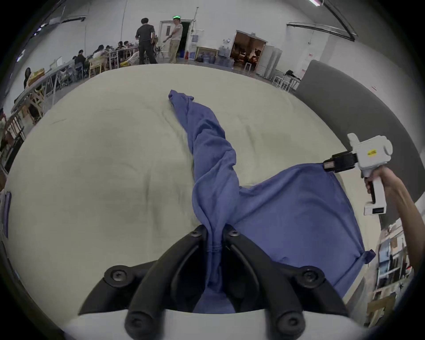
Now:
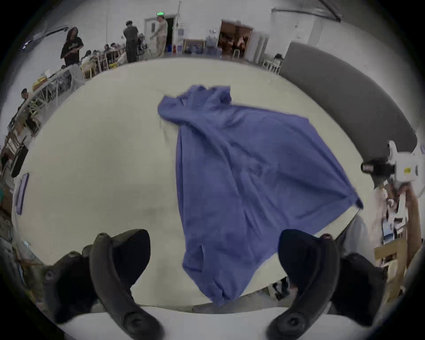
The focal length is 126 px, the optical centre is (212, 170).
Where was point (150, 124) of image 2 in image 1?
[136, 189]
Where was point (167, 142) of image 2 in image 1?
[165, 239]
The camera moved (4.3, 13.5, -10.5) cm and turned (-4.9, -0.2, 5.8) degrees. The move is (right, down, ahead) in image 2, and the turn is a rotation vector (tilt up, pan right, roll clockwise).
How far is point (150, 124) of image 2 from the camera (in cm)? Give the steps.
Match in image 1: (136, 189)
Lens distortion: too large to triangulate
Depth ≈ 26.7 cm
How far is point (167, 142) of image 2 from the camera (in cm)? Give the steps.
Match in image 1: (165, 239)
Lens distortion: too large to triangulate
Depth ≈ 24.4 cm
